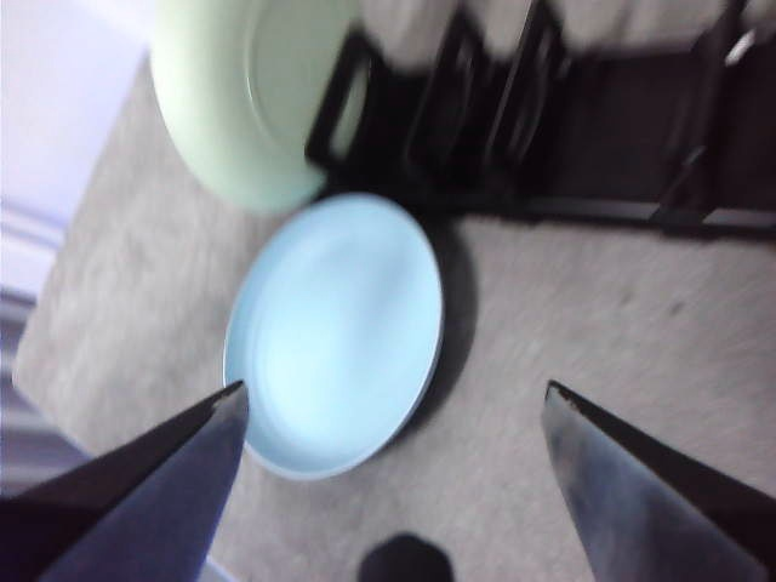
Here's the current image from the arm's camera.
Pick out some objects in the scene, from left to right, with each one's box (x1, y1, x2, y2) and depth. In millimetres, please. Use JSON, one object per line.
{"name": "light green plate", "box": [152, 0, 366, 212], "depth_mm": 311}
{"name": "light blue plate", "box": [224, 194, 443, 479], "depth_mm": 404}
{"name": "black dish rack", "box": [306, 0, 776, 235], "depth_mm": 293}

